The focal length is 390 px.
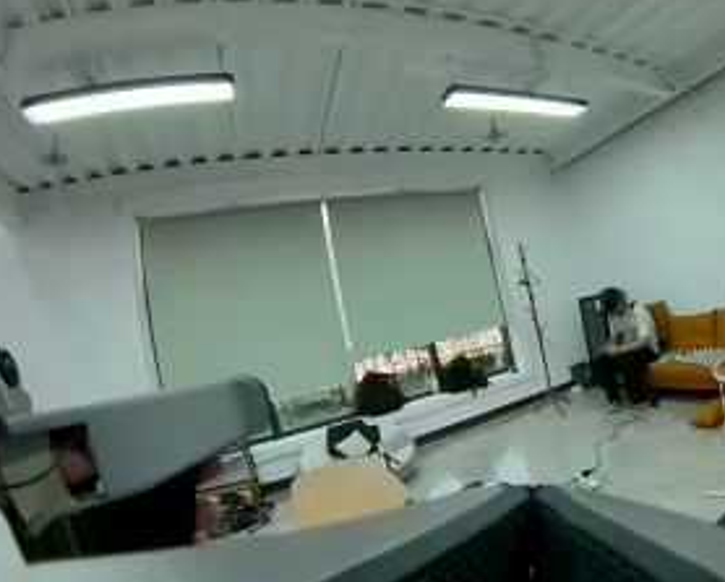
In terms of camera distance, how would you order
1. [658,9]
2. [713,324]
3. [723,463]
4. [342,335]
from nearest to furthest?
[723,463], [658,9], [713,324], [342,335]

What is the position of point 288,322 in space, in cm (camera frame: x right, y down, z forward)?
(-64.9, 26.8, 362.6)

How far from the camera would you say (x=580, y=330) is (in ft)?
12.190

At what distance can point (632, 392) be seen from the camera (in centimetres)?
245.0

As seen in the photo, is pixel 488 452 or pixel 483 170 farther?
pixel 483 170

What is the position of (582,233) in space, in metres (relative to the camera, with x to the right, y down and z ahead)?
(2.277, -0.638, 3.650)

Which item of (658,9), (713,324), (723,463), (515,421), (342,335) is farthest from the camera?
(342,335)

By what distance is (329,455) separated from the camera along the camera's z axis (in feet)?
10.001

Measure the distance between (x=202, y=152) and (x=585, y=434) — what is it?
11.863 ft

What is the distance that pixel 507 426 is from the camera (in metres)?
3.117

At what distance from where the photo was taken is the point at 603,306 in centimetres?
268.4

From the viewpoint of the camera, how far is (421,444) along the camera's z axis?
10.953 ft

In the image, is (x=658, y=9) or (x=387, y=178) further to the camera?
(x=387, y=178)

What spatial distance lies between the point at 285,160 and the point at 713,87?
3.621 m

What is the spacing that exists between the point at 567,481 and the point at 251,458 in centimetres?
235.7

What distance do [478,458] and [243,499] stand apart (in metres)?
1.699

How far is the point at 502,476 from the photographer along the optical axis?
2.225m

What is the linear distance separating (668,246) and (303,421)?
361.0 cm

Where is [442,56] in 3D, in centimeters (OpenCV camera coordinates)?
(39.4, -146.8, 223.3)

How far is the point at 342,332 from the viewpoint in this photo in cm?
367.6

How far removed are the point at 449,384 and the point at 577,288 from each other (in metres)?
1.797

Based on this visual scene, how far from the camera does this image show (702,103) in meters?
2.057

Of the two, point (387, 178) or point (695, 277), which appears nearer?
point (695, 277)
